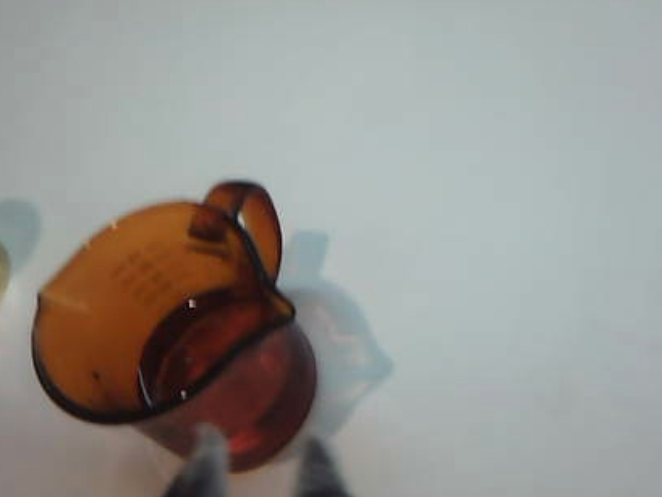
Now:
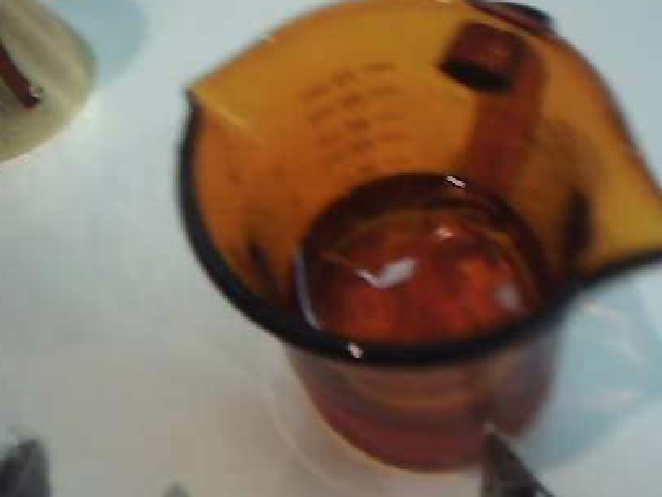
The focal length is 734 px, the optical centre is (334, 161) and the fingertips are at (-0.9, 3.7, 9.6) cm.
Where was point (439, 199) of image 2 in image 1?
[231, 300]
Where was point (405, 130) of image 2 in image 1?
[187, 270]
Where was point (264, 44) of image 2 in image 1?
[83, 251]
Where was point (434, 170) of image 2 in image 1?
[220, 285]
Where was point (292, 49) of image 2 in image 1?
[99, 250]
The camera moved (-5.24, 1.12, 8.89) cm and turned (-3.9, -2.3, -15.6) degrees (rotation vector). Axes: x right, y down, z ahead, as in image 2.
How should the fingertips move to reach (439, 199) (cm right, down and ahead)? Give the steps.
Match in image 1: (231, 300)
Lens distortion: small
Corrected for the turn = (231, 300) rotated by (3.9, 2.3, 15.6) degrees = (235, 221)
Parallax in x = 235 - 439 = -204 px
Pixels from centre = 235 - 334 = -99 px
Depth = (focal length * move right - pixels from centre * move ahead) / parallax = (734 * (-5.24) - (-99) * 8.89) / (-204) = (-3846.16 - (-880.11)) / (-204) = -2966.05 / (-204) = 14.5 cm
Right of the camera = (x - centre x) * depth / focal length = (439 - 334) * 14.5 / 734 = 2.1 cm
Down from the camera = (y - centre y) * depth / focal length = (199 - 161) * 14.5 / 734 = 0.8 cm
From the fingertips = (right, down, depth) - fingertips = (2.1, 0.8, 14.5) - (-0.9, 3.7, 9.6) = (3.0, -2.9, 4.9) cm
Would closing now pinch that exact spot? no
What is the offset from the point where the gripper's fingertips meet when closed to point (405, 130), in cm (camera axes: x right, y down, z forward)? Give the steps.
Match in image 1: (187, 270)
Lens distortion: small
Corrected for the turn = (187, 270) rotated by (3.9, 2.3, 15.6) degrees = (201, 180)
Parallax in x = 201 - 405 = -204 px
Pixels from centre = 201 - 334 = -133 px
Depth = (focal length * move right - pixels from centre * move ahead) / parallax = (734 * (-5.24) - (-133) * 8.89) / (-204) = (-3846.16 - (-1182.37)) / (-204) = -2663.79 / (-204) = 13.1 cm
Right of the camera = (x - centre x) * depth / focal length = (405 - 334) * 13.1 / 734 = 1.3 cm
Down from the camera = (y - centre y) * depth / focal length = (130 - 161) * 13.1 / 734 = -0.6 cm
From the fingertips = (right, down, depth) - fingertips = (1.3, -0.6, 13.1) - (-0.9, 3.7, 9.6) = (2.2, -4.3, 3.5) cm
Would closing now pinch that exact spot? no
